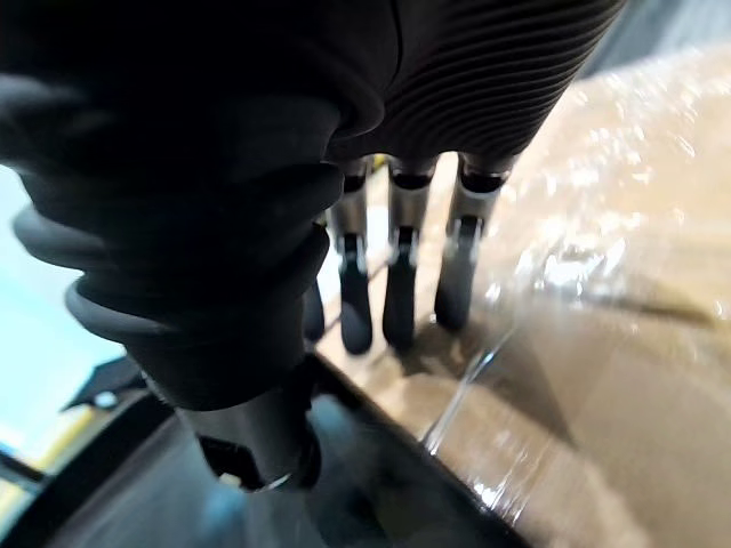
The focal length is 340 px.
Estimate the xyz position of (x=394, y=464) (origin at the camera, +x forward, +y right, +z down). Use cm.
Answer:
(9.9, 1.0, 5.0)

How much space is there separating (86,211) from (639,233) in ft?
0.46

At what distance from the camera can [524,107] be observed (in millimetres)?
73

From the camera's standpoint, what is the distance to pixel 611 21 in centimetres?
6.1

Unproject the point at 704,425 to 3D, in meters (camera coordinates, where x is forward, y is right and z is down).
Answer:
(0.070, 0.071, 0.028)

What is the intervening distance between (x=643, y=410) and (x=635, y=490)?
18 millimetres

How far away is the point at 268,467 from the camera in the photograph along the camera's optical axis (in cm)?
9.1

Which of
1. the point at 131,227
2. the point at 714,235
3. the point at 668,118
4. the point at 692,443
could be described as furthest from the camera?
the point at 668,118

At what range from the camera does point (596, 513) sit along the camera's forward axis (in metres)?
0.07

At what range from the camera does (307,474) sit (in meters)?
0.10

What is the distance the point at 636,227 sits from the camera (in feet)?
0.37

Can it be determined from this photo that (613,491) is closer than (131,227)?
No

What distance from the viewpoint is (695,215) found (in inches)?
4.09

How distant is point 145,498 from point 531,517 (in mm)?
162

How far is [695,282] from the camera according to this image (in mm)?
90

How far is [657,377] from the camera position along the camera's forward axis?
8.1cm

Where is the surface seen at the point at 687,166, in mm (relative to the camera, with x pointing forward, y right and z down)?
(118, 113, -43)

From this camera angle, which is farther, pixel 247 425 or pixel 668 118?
pixel 668 118

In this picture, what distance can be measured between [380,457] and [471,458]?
0.03 m

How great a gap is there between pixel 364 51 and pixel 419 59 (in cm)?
1.4

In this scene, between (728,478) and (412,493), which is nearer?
(728,478)

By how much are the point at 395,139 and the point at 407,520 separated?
9.6cm

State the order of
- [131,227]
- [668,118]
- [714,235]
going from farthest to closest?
1. [668,118]
2. [714,235]
3. [131,227]
